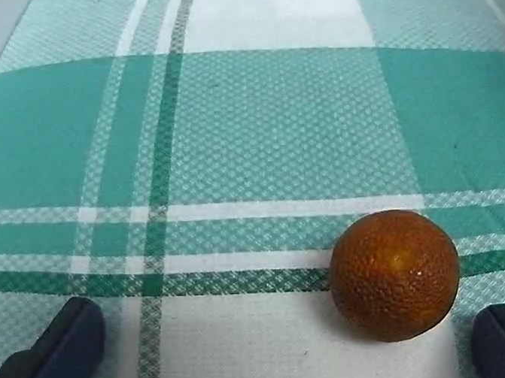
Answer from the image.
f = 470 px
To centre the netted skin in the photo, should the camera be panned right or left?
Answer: Right
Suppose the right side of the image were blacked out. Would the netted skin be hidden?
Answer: Yes
